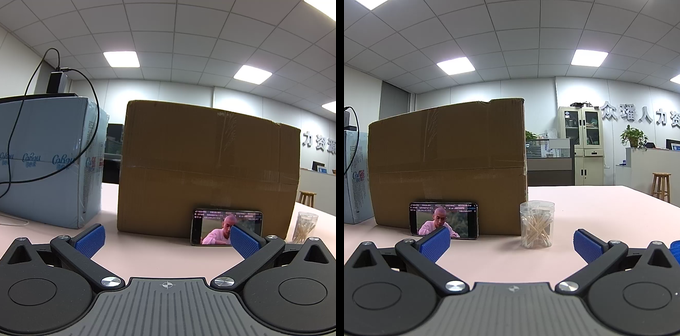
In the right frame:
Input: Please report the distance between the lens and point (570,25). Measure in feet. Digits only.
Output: 6.6
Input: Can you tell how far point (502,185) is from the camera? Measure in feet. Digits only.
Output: 1.3
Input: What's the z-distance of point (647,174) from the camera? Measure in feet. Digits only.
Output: 7.6
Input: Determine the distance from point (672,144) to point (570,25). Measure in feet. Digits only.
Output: 7.9
